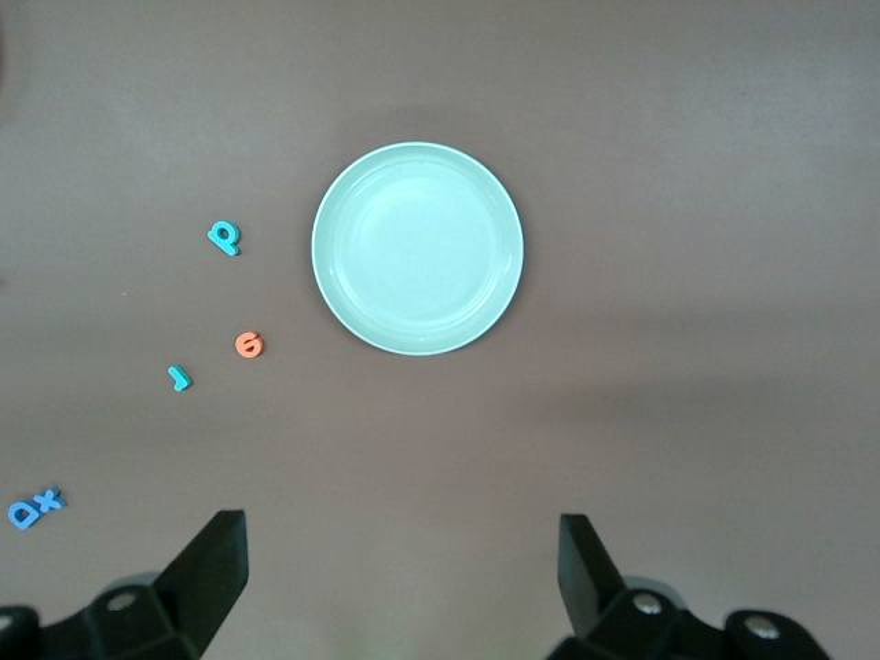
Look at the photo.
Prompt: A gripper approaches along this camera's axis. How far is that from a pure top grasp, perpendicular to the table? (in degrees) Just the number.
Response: 13

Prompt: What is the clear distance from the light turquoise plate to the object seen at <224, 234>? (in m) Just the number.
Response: 0.08

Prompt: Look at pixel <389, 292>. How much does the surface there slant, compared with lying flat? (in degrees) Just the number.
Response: 1

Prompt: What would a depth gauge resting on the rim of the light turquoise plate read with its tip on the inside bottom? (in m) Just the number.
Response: 0.02

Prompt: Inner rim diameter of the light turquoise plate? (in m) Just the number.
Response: 0.19

